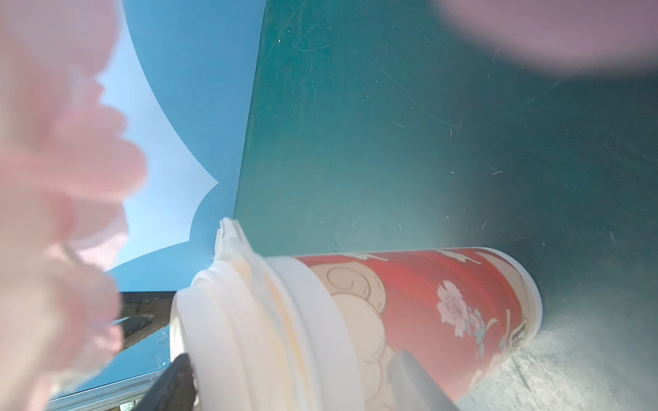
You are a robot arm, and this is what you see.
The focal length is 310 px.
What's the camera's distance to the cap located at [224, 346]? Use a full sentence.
The cap located at [224, 346] sits 8.4 cm from the camera.
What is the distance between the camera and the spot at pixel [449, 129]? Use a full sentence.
By my estimate, the spot at pixel [449, 129] is 23.9 cm from the camera.
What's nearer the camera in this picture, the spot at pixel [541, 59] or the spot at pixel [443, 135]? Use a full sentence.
For the spot at pixel [541, 59] versus the spot at pixel [443, 135], closer to the camera is the spot at pixel [541, 59].
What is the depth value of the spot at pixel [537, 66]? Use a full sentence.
In camera coordinates, the spot at pixel [537, 66] has a depth of 20.0 cm.
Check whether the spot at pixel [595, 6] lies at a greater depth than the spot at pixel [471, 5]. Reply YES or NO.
NO
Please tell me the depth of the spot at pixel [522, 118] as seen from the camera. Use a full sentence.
The distance between the camera and the spot at pixel [522, 118] comes out to 20.6 cm.
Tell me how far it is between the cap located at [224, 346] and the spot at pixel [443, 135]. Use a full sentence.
Between the cap located at [224, 346] and the spot at pixel [443, 135], the distance is 21.0 cm.
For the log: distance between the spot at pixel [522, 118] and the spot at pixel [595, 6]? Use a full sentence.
The segment joining the spot at pixel [522, 118] and the spot at pixel [595, 6] has a length of 5.6 cm.
